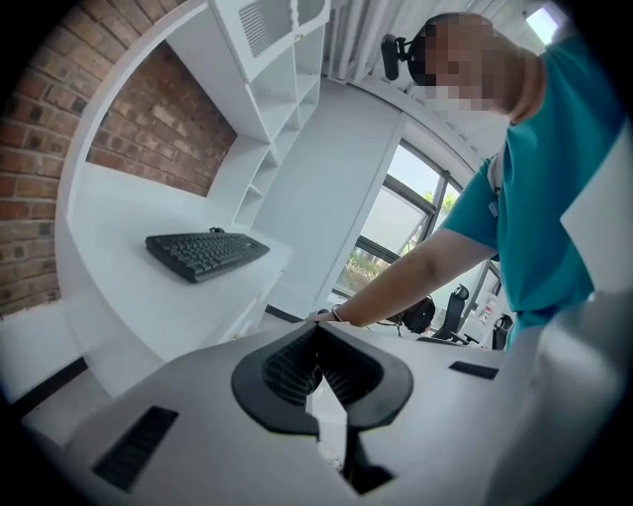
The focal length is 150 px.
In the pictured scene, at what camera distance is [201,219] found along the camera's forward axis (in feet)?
1.54

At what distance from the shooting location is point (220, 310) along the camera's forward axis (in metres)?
0.19

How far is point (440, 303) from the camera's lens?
6.329 ft

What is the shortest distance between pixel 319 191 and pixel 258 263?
106.7cm

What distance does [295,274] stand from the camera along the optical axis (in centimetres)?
139.8

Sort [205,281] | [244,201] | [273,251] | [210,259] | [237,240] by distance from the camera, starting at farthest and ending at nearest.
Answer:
[244,201] > [273,251] > [237,240] > [210,259] > [205,281]

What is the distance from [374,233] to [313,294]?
1.02 metres

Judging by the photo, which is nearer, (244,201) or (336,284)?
(244,201)

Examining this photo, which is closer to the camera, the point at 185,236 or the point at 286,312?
the point at 185,236

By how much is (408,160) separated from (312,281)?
78.19 inches

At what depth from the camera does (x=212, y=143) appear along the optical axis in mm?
623

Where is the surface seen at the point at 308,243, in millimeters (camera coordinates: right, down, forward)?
(-83, -70, 1370)

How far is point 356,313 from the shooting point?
301 mm

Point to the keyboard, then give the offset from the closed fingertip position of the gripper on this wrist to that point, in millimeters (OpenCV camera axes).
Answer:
(205, 254), offset (-235, -47, 152)

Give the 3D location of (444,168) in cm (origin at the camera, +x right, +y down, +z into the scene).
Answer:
(185.4, -120.7, 160.9)

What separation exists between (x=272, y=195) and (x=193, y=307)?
4.261ft

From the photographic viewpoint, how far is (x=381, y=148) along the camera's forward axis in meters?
1.31

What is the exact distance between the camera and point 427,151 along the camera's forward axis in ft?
5.02
